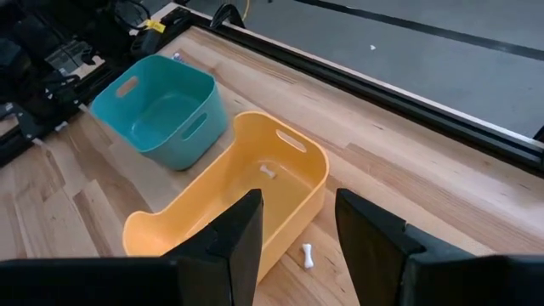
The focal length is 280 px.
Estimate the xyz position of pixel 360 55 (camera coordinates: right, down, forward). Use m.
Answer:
(0.519, -0.603, 1.697)

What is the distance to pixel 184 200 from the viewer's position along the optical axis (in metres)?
0.330

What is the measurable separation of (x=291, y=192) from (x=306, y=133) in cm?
9.6

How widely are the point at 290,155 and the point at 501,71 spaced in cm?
157.9

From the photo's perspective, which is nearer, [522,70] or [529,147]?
[529,147]

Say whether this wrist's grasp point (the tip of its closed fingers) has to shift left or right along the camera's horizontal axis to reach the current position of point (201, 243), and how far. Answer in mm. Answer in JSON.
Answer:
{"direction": "left", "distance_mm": 28}

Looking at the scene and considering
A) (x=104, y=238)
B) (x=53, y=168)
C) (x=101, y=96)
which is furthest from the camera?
(x=53, y=168)

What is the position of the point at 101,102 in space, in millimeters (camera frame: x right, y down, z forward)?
(-286, -82, 442)

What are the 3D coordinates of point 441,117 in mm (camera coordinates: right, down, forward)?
(203, -43, 336)

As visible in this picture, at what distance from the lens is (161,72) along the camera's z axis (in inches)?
18.88

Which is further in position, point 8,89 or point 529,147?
point 8,89

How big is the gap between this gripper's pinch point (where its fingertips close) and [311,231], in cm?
21.5

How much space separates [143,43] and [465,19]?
1.902 metres

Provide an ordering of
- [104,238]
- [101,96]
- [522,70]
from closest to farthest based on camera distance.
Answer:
[104,238], [101,96], [522,70]

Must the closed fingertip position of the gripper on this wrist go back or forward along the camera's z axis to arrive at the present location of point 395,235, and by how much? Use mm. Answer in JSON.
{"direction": "back", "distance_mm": 42}

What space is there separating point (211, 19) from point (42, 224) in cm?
50.8

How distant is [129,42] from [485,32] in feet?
6.080

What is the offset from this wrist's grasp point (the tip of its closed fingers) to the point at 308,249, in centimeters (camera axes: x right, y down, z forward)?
(2.4, 8.6, 18.8)

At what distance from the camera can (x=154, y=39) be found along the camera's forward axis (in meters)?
0.484

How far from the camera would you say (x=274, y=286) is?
288mm

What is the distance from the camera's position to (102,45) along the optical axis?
472 mm

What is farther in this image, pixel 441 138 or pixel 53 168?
pixel 53 168

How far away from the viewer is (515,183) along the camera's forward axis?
28.1 centimetres

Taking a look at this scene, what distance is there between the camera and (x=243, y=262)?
0.223 ft

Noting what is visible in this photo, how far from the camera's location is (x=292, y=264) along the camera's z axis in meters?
0.295

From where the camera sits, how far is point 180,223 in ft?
1.113

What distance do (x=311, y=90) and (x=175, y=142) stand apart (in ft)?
0.720
